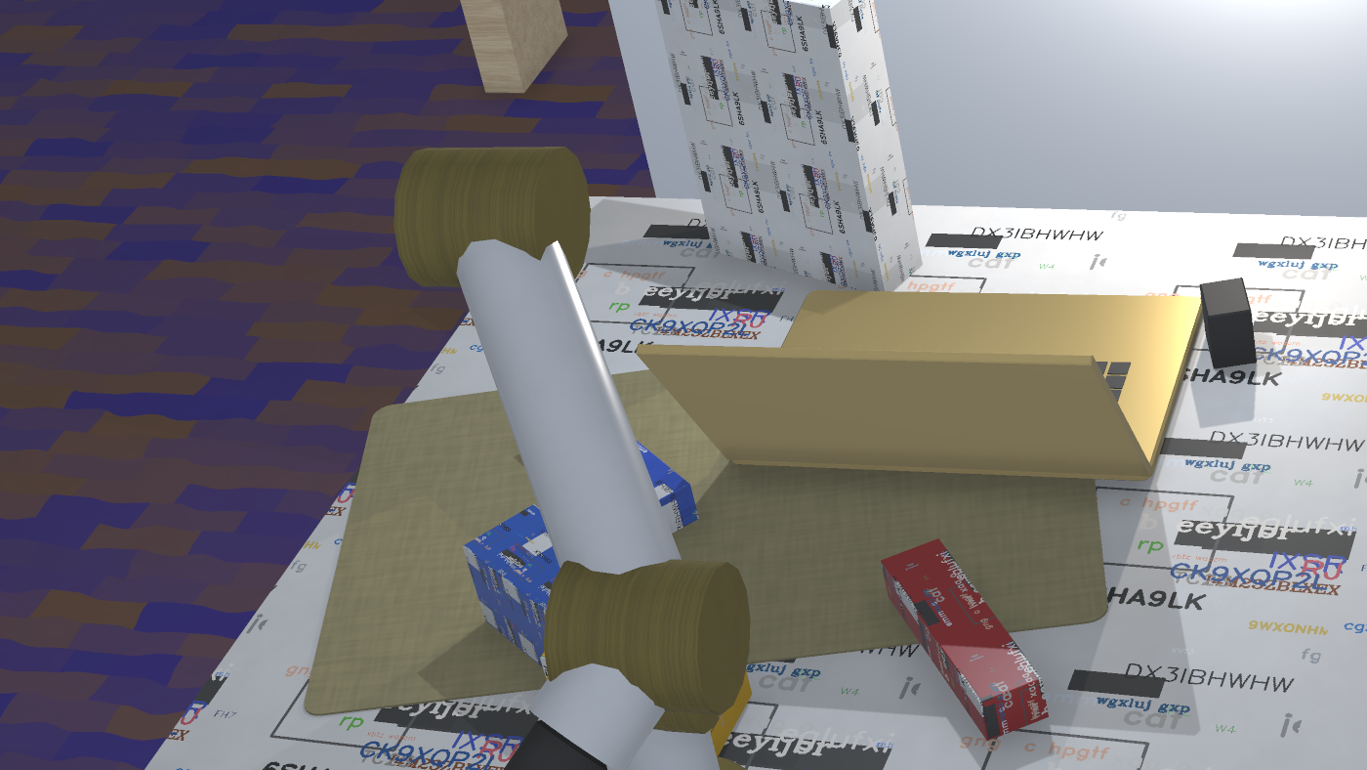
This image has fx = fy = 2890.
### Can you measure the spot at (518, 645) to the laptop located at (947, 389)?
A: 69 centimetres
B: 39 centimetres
B

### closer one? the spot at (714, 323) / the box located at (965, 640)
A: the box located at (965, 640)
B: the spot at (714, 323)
A

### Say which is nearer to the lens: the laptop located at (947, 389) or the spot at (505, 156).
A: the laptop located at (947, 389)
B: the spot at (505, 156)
B

